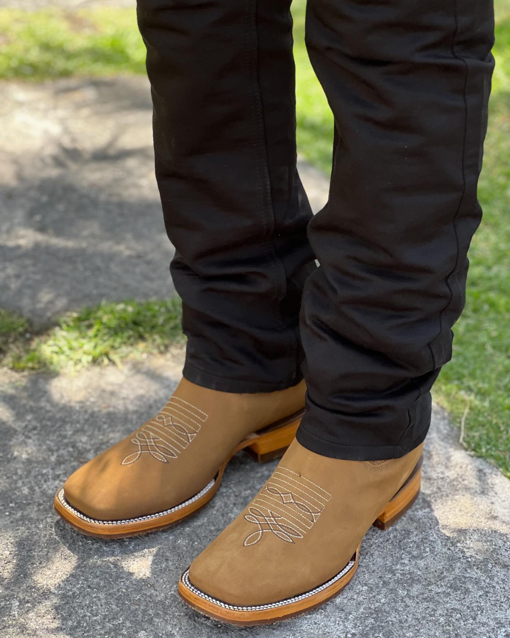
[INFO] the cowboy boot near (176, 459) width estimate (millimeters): 103
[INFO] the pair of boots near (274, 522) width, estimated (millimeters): 301
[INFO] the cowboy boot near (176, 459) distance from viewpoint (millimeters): 1079
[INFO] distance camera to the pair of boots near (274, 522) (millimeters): 992
